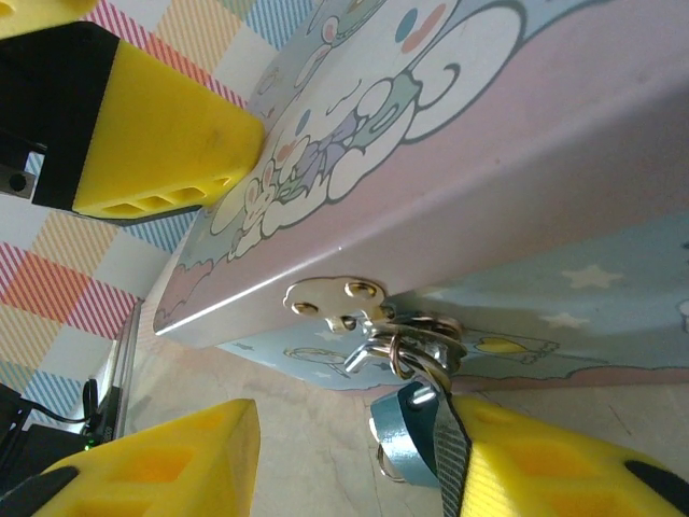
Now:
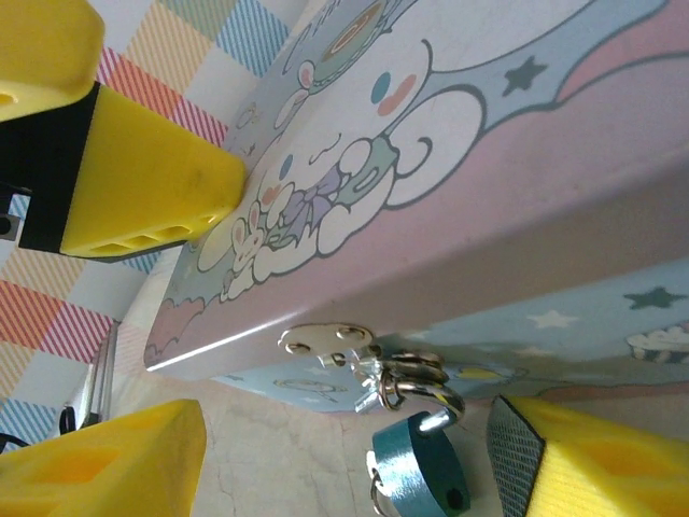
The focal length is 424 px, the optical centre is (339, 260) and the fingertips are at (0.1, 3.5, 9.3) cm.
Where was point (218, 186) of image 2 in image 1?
[234, 146]
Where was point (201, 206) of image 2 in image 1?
[216, 166]
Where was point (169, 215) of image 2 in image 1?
[184, 176]
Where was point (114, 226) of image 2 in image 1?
[128, 185]
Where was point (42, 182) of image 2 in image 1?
[56, 136]
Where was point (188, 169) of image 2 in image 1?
[205, 128]
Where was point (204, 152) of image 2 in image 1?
[221, 110]
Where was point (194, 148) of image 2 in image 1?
[211, 106]
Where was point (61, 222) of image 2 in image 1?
[75, 178]
